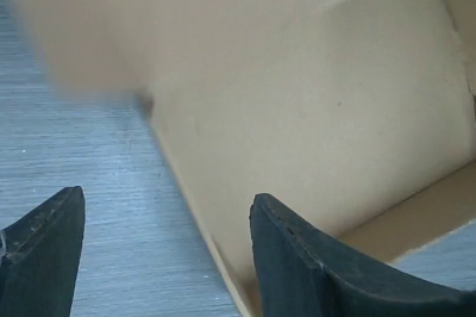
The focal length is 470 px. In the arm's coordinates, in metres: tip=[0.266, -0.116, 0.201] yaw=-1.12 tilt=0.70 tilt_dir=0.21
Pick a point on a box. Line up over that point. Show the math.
Box: at (324, 116)
Where the gripper would land: (114, 110)
Error right in the picture ≈ 0.161 m
Error up in the picture ≈ -0.006 m
Picture right, in the arm's axes = (cos(yaw), sin(yaw)) = (cos(-1.12), sin(-1.12)) = (0.436, -0.900)
Picture up, in the arm's axes = (-sin(yaw), cos(yaw)) = (0.900, 0.436)
Move = error right × picture right + error up × picture up = 0.161 × (0.436, -0.900) + (-0.006) × (0.900, 0.436) = (0.065, -0.148) m
Goal = tip + move = (0.266, -0.116) + (0.065, -0.148) = (0.331, -0.264) m
Distance to move = √(0.065² + (-0.148)²) = 0.162 m
Lined up already (within 0.02 m)? 0.162 ≥ 0.02, so no
